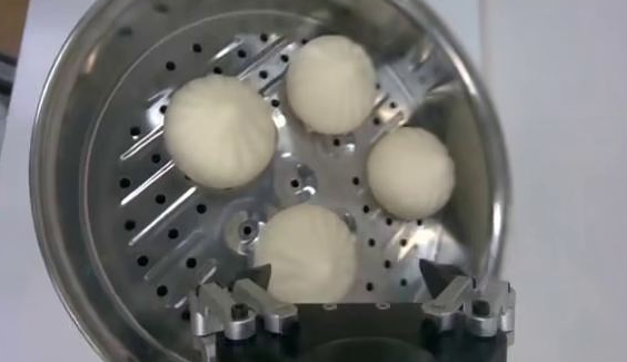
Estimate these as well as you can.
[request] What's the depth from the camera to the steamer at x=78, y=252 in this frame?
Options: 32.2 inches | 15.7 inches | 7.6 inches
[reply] 7.6 inches
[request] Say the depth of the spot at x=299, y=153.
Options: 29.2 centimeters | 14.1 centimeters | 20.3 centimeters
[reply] 29.2 centimeters
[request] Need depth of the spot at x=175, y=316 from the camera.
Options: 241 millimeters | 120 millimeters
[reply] 241 millimeters
